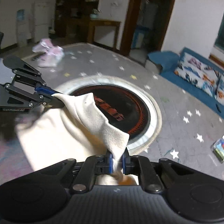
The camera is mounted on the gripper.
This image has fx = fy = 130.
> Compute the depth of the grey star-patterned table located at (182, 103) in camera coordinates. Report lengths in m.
0.406 meters
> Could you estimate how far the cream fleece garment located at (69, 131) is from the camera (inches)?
7.9 inches
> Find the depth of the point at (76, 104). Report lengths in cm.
17.8 centimeters
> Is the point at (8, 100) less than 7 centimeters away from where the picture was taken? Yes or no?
no
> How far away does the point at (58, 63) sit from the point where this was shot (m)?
0.501 meters
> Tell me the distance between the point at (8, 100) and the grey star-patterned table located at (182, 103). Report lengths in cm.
47.9 centimeters
